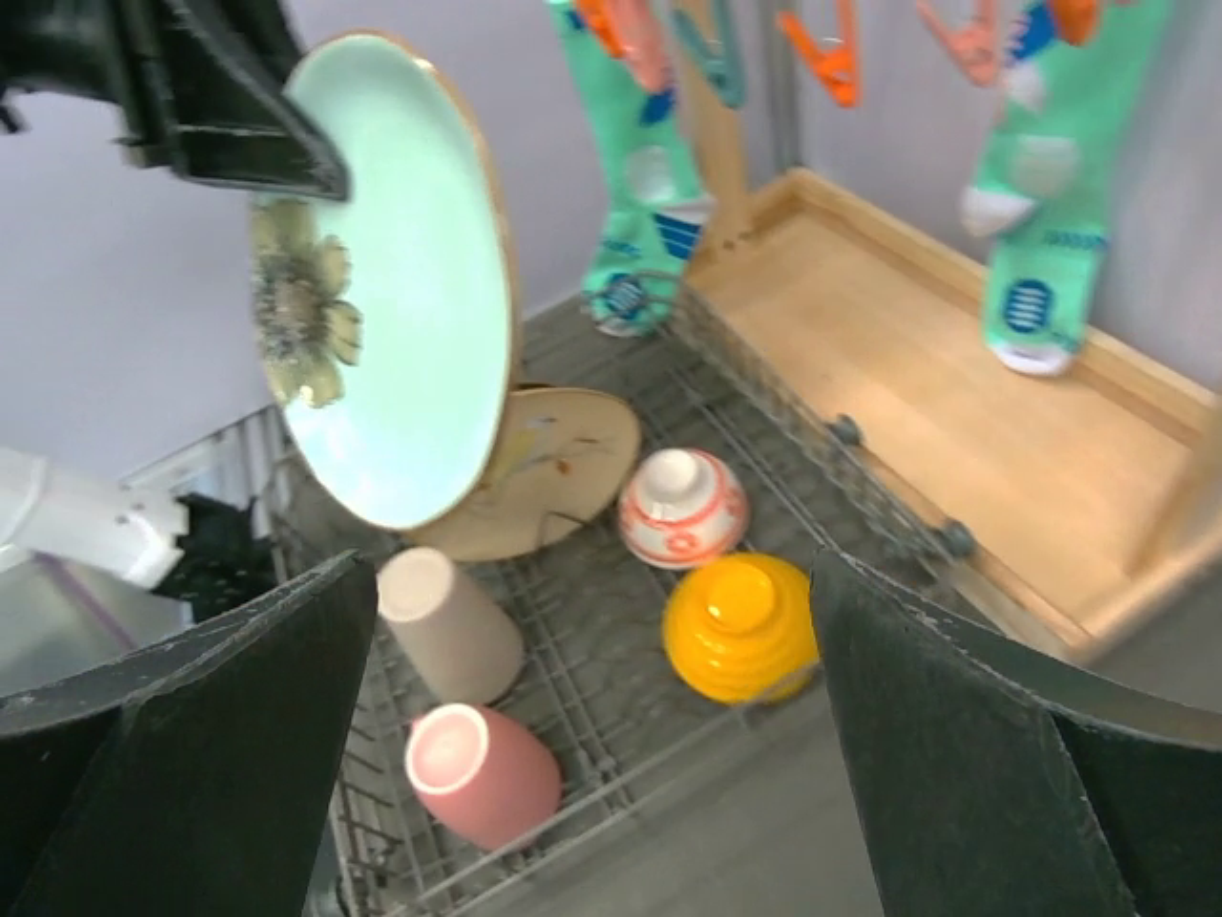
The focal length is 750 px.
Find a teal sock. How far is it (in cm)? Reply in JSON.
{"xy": [1041, 190], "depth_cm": 55.8}
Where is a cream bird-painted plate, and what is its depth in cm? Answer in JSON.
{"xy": [562, 463], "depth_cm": 63.4}
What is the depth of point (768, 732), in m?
0.542
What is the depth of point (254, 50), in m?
0.323
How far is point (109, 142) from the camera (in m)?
0.669
